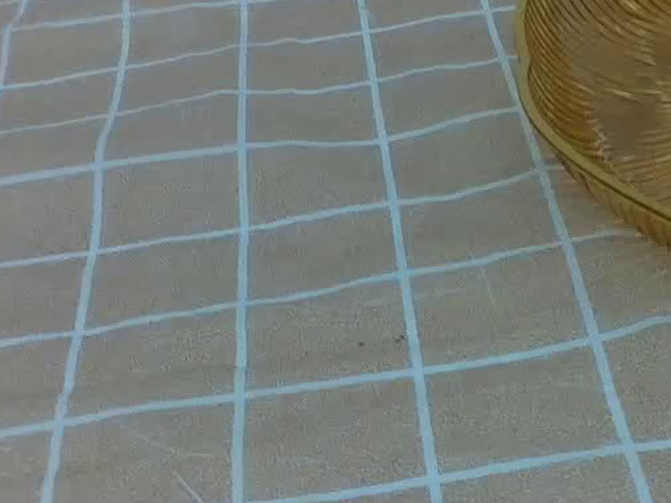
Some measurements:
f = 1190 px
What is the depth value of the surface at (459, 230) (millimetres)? The depth is 358 millimetres.
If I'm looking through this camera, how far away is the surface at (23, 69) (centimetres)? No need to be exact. 48 centimetres, roughly.
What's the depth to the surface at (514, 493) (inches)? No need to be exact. Close to 11 inches.
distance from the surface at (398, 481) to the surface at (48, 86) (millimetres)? 252 millimetres or so.
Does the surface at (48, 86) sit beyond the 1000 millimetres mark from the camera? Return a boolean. False
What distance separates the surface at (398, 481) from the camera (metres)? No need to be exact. The surface at (398, 481) sits about 0.28 metres away.
